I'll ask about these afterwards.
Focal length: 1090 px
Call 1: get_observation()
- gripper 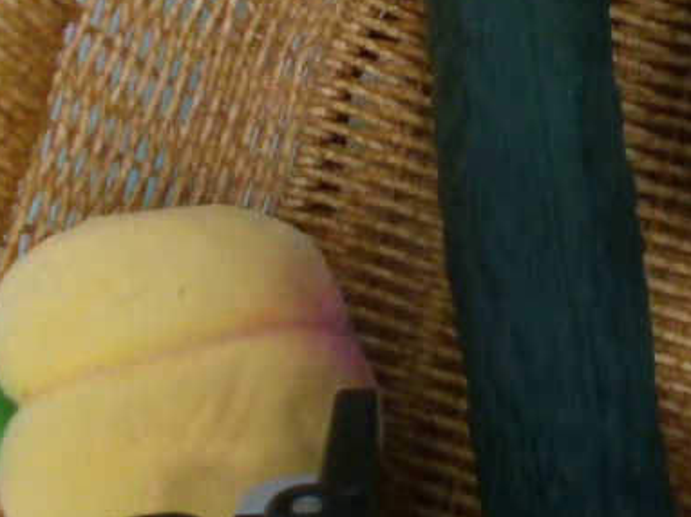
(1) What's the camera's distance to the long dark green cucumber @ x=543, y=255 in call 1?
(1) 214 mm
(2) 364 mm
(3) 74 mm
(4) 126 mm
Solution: (1)
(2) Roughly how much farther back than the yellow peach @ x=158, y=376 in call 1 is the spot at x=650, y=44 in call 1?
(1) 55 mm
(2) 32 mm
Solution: (1)
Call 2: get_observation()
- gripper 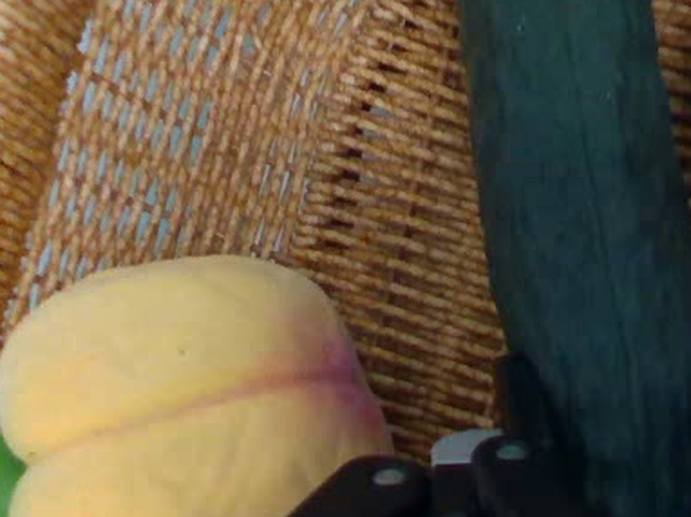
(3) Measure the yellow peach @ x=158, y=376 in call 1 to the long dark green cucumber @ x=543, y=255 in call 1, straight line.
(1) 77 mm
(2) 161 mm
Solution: (1)
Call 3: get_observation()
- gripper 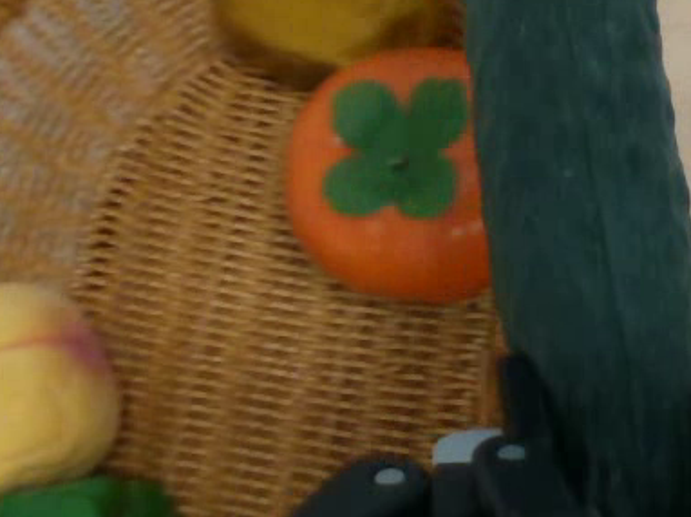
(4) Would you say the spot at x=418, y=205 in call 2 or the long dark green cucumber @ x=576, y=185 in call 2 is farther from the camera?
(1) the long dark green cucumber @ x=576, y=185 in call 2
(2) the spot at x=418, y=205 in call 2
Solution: (2)
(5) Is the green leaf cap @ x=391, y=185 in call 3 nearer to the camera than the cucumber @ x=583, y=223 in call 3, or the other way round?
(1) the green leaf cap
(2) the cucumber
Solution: (2)
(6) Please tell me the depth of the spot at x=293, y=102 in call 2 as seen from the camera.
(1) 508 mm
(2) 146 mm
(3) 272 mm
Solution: (3)
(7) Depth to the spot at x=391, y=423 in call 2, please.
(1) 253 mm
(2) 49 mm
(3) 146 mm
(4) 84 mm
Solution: (1)
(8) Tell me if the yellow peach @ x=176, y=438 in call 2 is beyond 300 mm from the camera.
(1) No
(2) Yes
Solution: (1)
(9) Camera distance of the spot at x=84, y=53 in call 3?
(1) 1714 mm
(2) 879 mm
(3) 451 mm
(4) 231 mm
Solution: (3)
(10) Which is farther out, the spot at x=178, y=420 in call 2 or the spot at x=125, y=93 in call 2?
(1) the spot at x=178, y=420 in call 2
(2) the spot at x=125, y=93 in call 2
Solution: (2)
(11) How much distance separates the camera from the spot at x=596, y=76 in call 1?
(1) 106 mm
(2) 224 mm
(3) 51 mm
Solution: (2)
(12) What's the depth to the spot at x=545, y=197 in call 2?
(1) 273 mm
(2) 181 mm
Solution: (2)
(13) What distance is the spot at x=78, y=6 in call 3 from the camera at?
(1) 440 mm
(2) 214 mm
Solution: (1)
